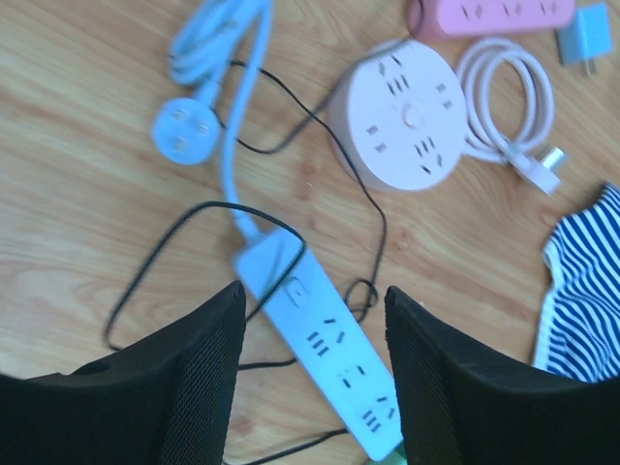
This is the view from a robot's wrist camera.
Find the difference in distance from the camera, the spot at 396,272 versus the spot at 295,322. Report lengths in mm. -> 66
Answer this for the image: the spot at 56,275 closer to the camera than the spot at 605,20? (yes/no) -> yes
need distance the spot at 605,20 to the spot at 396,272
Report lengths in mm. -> 298
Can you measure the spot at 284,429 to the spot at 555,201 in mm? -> 320
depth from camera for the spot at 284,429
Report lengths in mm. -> 287
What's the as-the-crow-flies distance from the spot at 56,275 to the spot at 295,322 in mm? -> 135
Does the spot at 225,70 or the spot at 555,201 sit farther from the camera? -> spot at 555,201
